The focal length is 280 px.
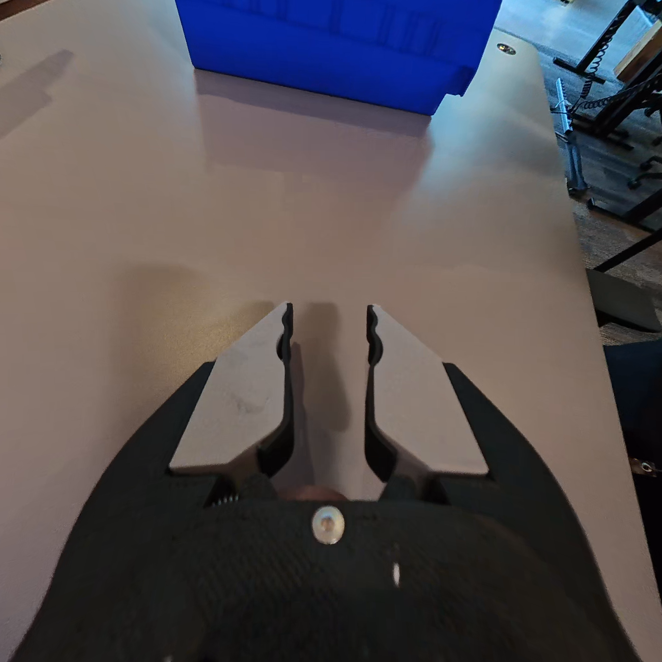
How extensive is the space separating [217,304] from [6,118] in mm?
221

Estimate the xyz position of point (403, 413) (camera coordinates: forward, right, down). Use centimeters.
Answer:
(7.6, 2.0, 2.2)

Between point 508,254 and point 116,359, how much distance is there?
30.6 cm

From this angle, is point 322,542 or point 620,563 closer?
point 322,542

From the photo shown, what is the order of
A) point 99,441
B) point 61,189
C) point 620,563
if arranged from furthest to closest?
1. point 61,189
2. point 620,563
3. point 99,441

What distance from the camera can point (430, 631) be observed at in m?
0.039

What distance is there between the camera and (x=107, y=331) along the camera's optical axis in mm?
156

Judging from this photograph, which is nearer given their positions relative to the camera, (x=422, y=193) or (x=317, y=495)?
(x=317, y=495)

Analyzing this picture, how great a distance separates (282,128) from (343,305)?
0.197 meters

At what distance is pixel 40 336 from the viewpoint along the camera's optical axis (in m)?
0.148

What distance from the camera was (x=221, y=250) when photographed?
19.3cm

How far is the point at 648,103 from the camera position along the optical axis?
2361 mm

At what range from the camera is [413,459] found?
6.5 cm

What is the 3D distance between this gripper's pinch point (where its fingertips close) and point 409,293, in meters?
0.084

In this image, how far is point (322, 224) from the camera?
0.731 ft

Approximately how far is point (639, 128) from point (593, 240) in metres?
1.967

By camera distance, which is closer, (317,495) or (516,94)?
(317,495)

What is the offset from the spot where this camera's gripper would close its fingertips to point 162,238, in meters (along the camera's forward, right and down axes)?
(0.036, -0.114, -0.048)

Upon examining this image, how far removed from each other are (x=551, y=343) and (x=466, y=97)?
13.93 inches

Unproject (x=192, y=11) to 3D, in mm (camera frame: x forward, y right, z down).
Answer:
(238, -119, -273)

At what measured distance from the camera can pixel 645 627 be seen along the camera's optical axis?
0.146 m

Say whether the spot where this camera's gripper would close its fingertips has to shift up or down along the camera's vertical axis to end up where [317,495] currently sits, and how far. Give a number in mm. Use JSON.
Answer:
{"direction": "down", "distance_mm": 99}

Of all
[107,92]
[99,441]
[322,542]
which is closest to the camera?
[322,542]

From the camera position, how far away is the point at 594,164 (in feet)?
6.727

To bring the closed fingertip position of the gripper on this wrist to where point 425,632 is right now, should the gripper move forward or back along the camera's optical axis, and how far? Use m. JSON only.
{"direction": "back", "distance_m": 0.114}

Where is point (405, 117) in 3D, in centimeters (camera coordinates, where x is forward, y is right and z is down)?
(31.7, 8.5, -24.4)

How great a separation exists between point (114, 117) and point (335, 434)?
0.992 ft
